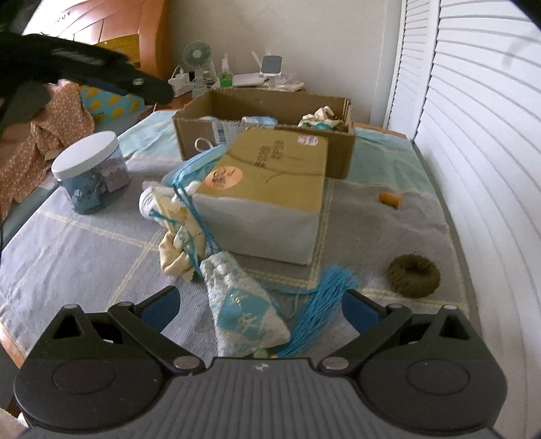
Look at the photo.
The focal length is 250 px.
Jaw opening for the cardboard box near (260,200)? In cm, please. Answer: 9.1 centimetres
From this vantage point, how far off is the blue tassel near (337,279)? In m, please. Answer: It's about 0.190 metres away.
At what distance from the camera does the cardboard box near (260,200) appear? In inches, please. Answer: 6.9 inches.
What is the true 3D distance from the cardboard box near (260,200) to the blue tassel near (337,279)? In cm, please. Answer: About 8.6 centimetres, straight-line.
